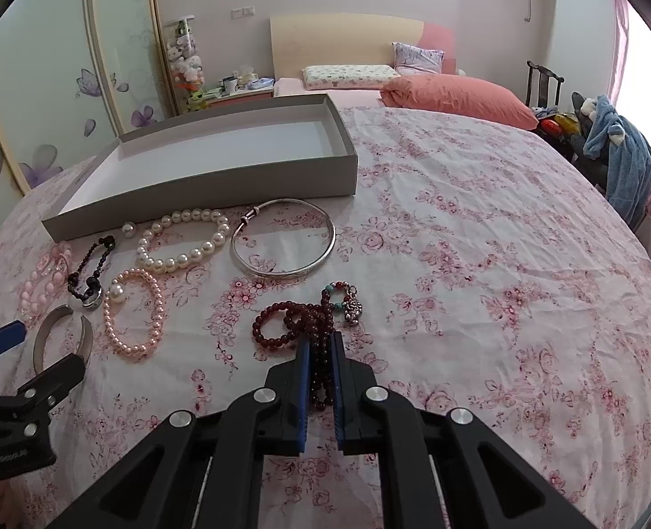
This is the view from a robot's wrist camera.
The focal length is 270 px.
<question>Camera distance of the surface at x=542, y=265?</question>
<answer>Approximately 0.16 m.</answer>
<question>Could you tell me how far apart the surface at x=385, y=222 and the surface at x=385, y=65 really are?</question>
<answer>Approximately 2.19 m.</answer>
<question>Please compare the surface at x=363, y=498 and the surface at x=367, y=174 and say which is nearer to the camera.</question>
<answer>The surface at x=363, y=498.</answer>
